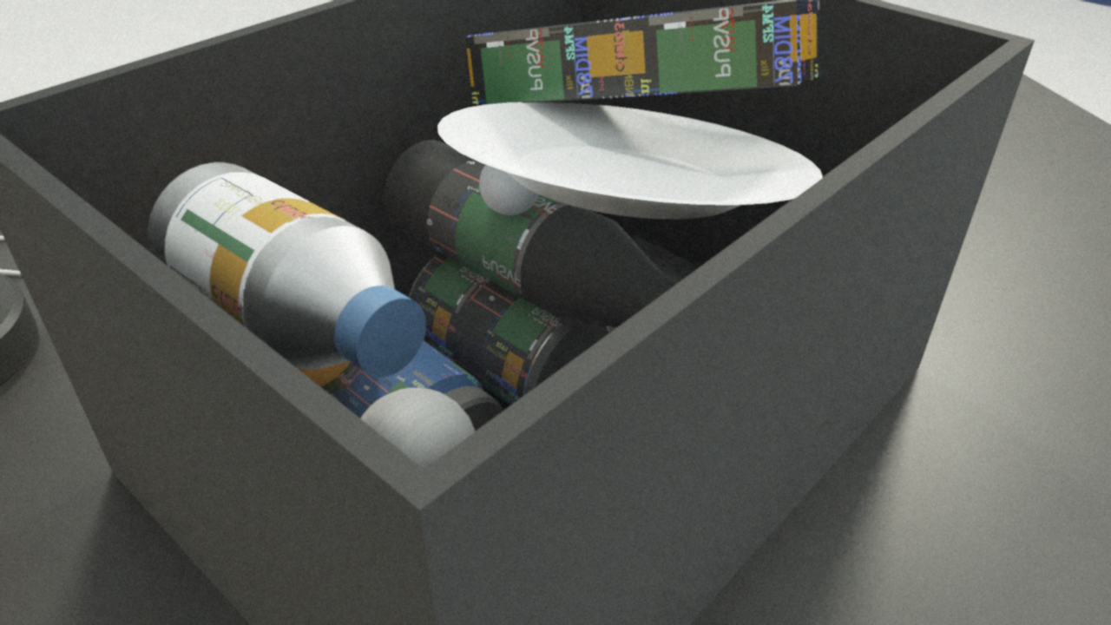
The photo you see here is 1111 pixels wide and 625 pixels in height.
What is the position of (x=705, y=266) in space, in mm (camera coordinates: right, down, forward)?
(49, -15, 285)

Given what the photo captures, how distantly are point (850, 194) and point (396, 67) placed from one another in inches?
11.56

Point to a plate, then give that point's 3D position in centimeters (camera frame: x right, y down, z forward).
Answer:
(628,158), at (3.9, -8.1, 46.3)

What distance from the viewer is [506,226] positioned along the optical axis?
468mm

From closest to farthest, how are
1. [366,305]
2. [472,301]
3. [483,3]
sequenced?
1. [366,305]
2. [472,301]
3. [483,3]

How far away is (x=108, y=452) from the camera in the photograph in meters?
0.48

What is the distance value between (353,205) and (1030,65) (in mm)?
2677

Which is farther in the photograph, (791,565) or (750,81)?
(791,565)

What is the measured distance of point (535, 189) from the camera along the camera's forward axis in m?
0.39

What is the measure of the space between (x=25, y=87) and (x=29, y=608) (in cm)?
250.3

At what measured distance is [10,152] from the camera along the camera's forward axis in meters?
0.34

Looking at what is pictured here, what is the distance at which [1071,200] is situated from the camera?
0.74 metres

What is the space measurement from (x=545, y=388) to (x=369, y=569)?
0.08 metres

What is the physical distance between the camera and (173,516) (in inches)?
17.11

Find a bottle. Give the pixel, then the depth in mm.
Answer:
(285,270), 304 mm

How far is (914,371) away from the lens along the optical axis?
56.8 cm

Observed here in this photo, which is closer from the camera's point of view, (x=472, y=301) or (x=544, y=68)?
(x=544, y=68)

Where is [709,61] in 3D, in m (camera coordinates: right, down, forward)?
(0.076, -0.123, 0.432)

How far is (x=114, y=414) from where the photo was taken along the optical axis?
1.370 ft
